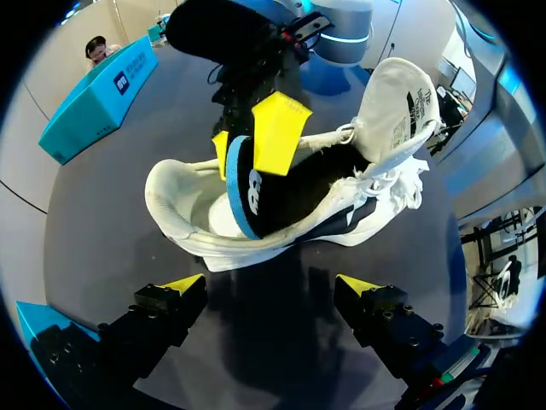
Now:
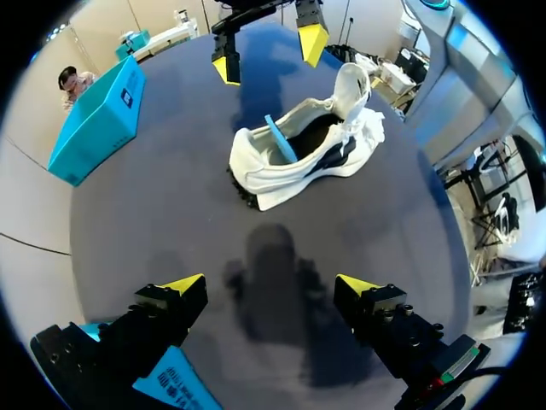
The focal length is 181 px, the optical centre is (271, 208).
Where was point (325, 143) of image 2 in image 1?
[320, 210]
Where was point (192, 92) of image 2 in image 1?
[190, 87]
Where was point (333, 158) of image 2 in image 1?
[331, 228]
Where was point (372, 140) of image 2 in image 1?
[401, 199]
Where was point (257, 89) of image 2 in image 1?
hidden
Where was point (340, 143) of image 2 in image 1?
[349, 208]
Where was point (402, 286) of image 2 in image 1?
[374, 386]
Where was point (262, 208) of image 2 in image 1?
[213, 268]
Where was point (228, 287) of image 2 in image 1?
hidden
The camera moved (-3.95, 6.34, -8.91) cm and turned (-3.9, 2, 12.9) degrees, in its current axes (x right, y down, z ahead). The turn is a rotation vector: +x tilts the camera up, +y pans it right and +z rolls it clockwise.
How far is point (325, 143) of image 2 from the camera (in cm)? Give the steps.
In image 1: (320, 210)
Lens distortion: too large to triangulate
Estimated depth ≈ 18.8 cm
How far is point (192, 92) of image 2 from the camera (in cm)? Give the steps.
In image 1: (190, 87)
Lens distortion: too large to triangulate
Estimated depth ≈ 36.5 cm
